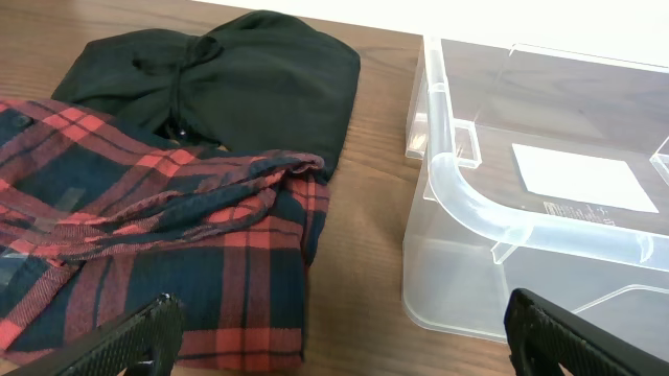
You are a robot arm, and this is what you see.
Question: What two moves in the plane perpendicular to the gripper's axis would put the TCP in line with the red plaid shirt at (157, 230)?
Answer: left: 11.0 cm / down: 4.3 cm

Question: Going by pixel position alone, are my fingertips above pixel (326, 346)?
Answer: yes

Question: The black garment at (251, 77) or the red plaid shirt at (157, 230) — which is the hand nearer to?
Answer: the red plaid shirt

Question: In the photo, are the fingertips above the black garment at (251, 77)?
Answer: no

